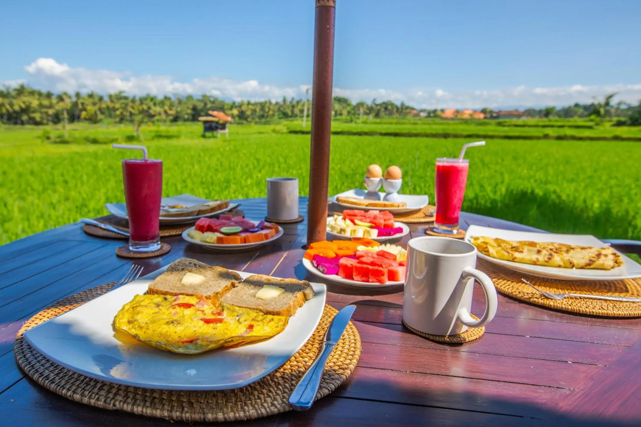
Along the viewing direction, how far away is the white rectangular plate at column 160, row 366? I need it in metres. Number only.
0.393

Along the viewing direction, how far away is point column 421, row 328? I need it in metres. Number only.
0.511

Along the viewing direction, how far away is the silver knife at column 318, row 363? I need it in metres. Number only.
0.411

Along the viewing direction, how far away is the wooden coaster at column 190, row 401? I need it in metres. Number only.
0.374

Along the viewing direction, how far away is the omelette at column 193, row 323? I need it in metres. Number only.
0.445

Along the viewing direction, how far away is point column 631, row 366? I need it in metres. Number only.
0.454

